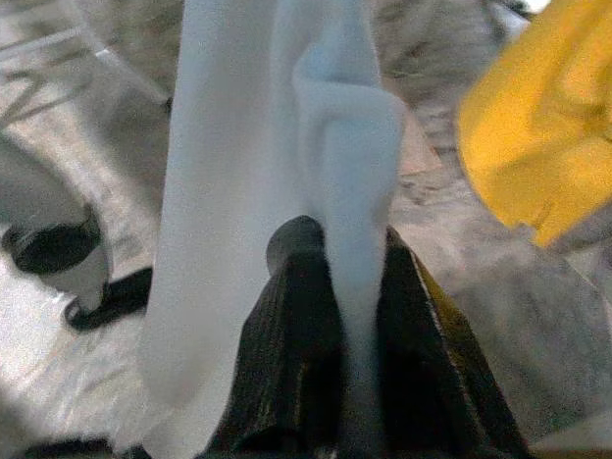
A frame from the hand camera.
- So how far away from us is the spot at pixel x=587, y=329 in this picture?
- 83.2 centimeters.
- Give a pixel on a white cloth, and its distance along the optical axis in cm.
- x=337, y=192, 6.7 centimeters
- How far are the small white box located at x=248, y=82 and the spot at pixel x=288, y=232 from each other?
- There isn't a small white box in this view.
